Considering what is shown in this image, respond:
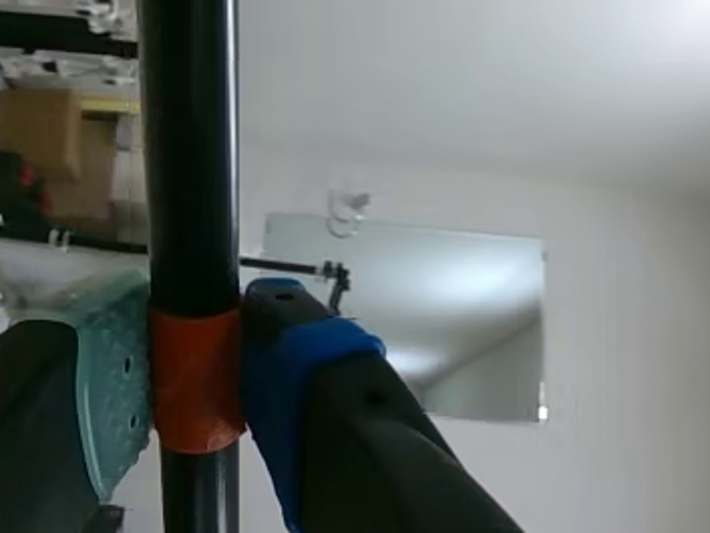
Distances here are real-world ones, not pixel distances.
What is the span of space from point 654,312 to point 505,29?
111.9cm

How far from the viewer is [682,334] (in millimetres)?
2536

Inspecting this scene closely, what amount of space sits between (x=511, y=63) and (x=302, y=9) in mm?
540

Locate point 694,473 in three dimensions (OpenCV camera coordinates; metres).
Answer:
(1.003, 0.617, 2.427)

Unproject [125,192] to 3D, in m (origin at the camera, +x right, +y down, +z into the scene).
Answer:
(-0.699, -0.227, 2.347)

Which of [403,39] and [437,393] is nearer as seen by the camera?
[403,39]

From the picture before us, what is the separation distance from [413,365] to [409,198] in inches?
21.33

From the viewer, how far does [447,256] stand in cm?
256.4

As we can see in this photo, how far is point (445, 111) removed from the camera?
2280mm

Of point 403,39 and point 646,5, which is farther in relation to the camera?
point 403,39

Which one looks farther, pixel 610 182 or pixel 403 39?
pixel 610 182

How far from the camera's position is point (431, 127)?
7.805ft

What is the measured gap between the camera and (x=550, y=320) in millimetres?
2530

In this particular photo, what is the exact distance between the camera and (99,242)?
1601 mm

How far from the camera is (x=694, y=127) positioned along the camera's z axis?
2228 mm

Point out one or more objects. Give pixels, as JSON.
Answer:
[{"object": "rod", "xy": [184, 67]}]

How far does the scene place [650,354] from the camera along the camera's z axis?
2.52 meters

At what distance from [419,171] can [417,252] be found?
270 mm
